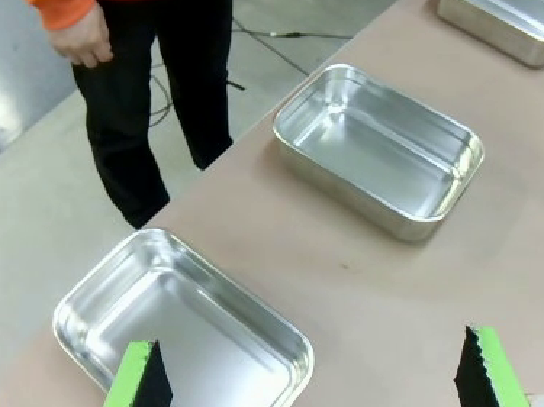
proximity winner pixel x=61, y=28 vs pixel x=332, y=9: pixel x=61, y=28
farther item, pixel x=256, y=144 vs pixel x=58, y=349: pixel x=256, y=144
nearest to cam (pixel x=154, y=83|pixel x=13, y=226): pixel x=13, y=226
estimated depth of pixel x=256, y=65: 1.89 m
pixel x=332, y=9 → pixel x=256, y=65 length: 0.48 m
